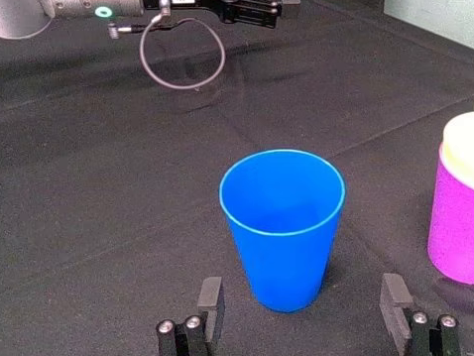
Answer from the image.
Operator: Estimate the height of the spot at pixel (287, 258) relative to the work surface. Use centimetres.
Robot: 6.4
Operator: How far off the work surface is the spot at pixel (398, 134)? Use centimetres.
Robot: 0.0
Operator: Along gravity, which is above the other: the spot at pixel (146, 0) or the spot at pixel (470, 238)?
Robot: spot at pixel (146, 0)
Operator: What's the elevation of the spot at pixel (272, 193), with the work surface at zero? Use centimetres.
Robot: 5.4
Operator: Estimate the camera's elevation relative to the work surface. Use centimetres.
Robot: 21.7
